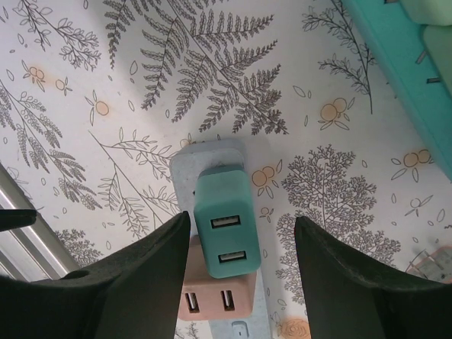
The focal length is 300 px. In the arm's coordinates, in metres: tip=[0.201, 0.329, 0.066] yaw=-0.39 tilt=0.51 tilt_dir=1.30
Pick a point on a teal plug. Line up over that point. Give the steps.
Teal plug: at (225, 234)
Where the gripper would land: (241, 220)
Gap right in the image ≈ -0.005 m
Gap up in the image ≈ 0.003 m
Image right, in the arm's axes = (cos(yaw), sin(yaw)) = (cos(-0.39), sin(-0.39)) = (0.925, -0.380)
Image up, in the arm's axes = (-sin(yaw), cos(yaw)) = (0.380, 0.925)
Move = gap right × image right + gap up × image up = -0.005 × (0.925, -0.380) + 0.003 × (0.380, 0.925) = (-0.003, 0.005) m
Goal = tip + move = (0.201, 0.329) + (-0.003, 0.005) = (0.198, 0.334) m
Distance to move = √((-0.003)² + 0.005²) = 0.006 m
Lined up before moving (within 0.02 m)? 0.006 < 0.02, so yes
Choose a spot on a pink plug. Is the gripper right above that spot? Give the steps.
Pink plug: at (216, 294)
Where the gripper would land: (241, 220)
Gap right in the image ≈ -0.011 m
Gap up in the image ≈ -0.031 m
Image right, in the arm's axes = (cos(yaw), sin(yaw)) = (cos(-0.39), sin(-0.39)) = (0.925, -0.380)
Image up, in the arm's axes = (-sin(yaw), cos(yaw)) = (0.380, 0.925)
Move = gap right × image right + gap up × image up = -0.011 × (0.925, -0.380) + (-0.031) × (0.380, 0.925) = (-0.022, -0.024) m
Goal = tip + move = (0.201, 0.329) + (-0.022, -0.024) = (0.179, 0.305) m
Distance to move = √((-0.022)² + (-0.024)²) = 0.033 m
Lined up (within 0.02 m)? 0.033 ≥ 0.02, so no
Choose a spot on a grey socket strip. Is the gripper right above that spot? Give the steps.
Grey socket strip: at (209, 163)
Where the gripper would land: (241, 220)
Gap right in the image ≈ -0.020 m
Gap up in the image ≈ 0.021 m
Image right, in the arm's axes = (cos(yaw), sin(yaw)) = (cos(-0.39), sin(-0.39)) = (0.925, -0.380)
Image up, in the arm's axes = (-sin(yaw), cos(yaw)) = (0.380, 0.925)
Move = gap right × image right + gap up × image up = -0.020 × (0.925, -0.380) + 0.021 × (0.380, 0.925) = (-0.011, 0.027) m
Goal = tip + move = (0.201, 0.329) + (-0.011, 0.027) = (0.190, 0.356) m
Distance to move = √((-0.011)² + 0.027²) = 0.029 m
Lined up (within 0.02 m)? 0.029 ≥ 0.02, so no
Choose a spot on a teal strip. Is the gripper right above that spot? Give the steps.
Teal strip: at (405, 92)
Where the gripper would land: (241, 220)
Gap right in the image ≈ 0.079 m
Gap up in the image ≈ 0.061 m
Image right, in the arm's axes = (cos(yaw), sin(yaw)) = (cos(-0.39), sin(-0.39)) = (0.925, -0.380)
Image up, in the arm's axes = (-sin(yaw), cos(yaw)) = (0.380, 0.925)
Move = gap right × image right + gap up × image up = 0.079 × (0.925, -0.380) + 0.061 × (0.380, 0.925) = (0.096, 0.026) m
Goal = tip + move = (0.201, 0.329) + (0.096, 0.026) = (0.297, 0.355) m
Distance to move = √(0.096² + 0.026²) = 0.099 m
Lined up (within 0.02 m)? 0.099 ≥ 0.02, so no
